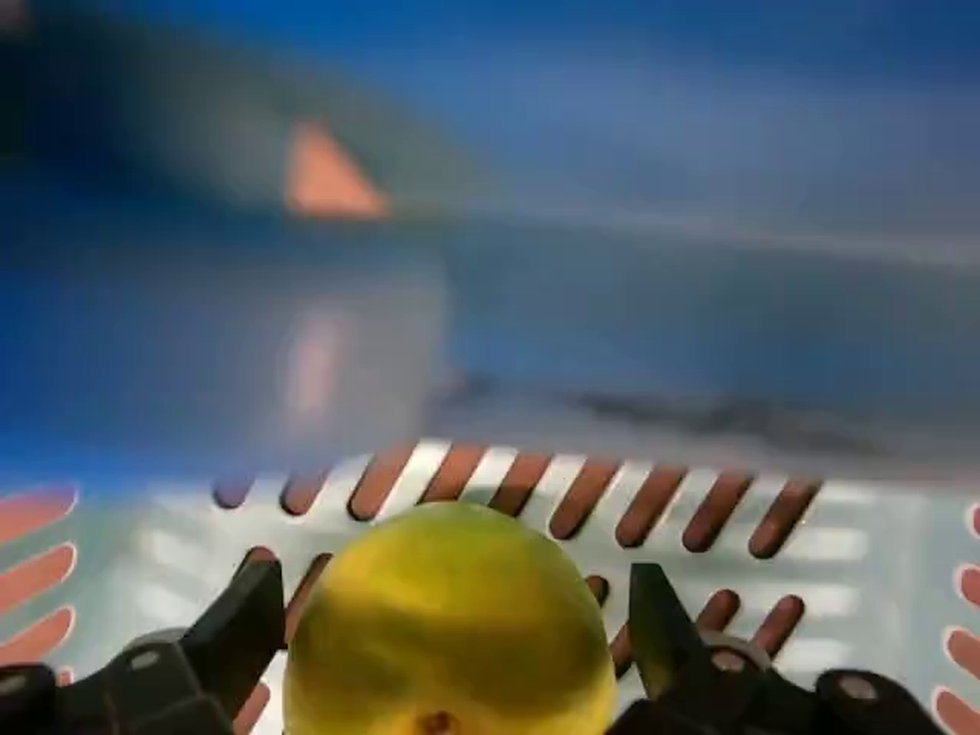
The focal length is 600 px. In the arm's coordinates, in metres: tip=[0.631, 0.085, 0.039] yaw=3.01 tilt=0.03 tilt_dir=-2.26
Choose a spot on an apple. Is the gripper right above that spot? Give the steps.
Apple: at (449, 625)
Spot straight below the gripper: (461, 568)
Error right in the image ≈ -0.001 m
Error up in the image ≈ 0.001 m
Image right, in the arm's axes = (cos(yaw), sin(yaw)) = (cos(3.01), sin(3.01)) = (-0.991, 0.131)
Image up, in the arm's axes = (-sin(yaw), cos(yaw)) = (-0.131, -0.991)
Move = error right · image right + error up · image up = -0.001 · (-0.991, 0.131) + 0.001 · (-0.131, -0.991) = (0.001, -0.001) m
New position = tip + move = (0.631, 0.085) + (0.001, -0.001) = (0.632, 0.084) m
Length of the move = √(0.001² + (-0.001)²) = 0.001 m
Lined up (within 0.02 m)? 0.001 < 0.02, so yes
